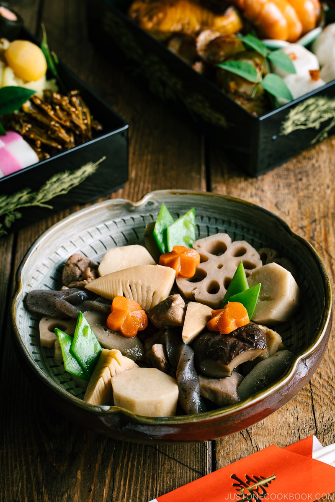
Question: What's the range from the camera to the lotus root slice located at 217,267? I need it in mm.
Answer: 512

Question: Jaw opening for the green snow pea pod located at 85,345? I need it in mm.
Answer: 18

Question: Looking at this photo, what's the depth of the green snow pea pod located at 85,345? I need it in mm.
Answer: 460

